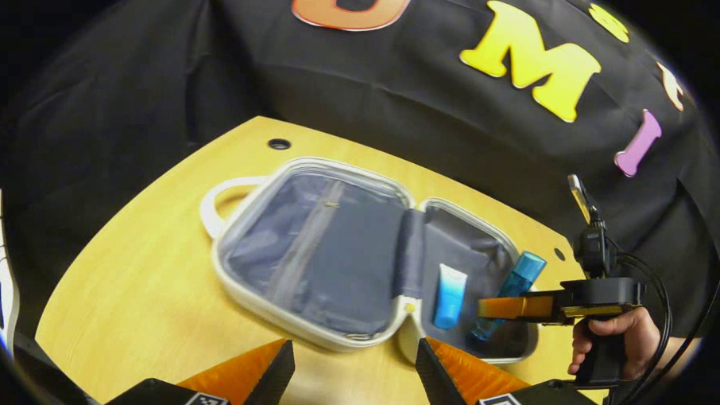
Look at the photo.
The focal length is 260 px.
Q: What's the z-distance of the spot at pixel (385, 166) from the camera?
[a] 290 millimetres [b] 141 millimetres [c] 68 millimetres [d] 600 millimetres
A: d
Q: I'd like the distance from the camera to the tube at (450, 296).
[a] 65 millimetres [b] 29 millimetres [c] 313 millimetres [d] 142 millimetres
A: c
Q: Of the spot at pixel (381, 133) and the spot at pixel (197, 377), which sits deeper in the scene?
[a] the spot at pixel (197, 377) [b] the spot at pixel (381, 133)
A: b
Q: How much distance separates the camera from the spot at pixel (344, 211)?
[a] 172 millimetres [b] 86 millimetres [c] 344 millimetres [d] 688 millimetres
A: c
Q: is the spot at pixel (399, 344) behind the spot at pixel (515, 395) depth-wise
[a] Yes [b] No
A: a
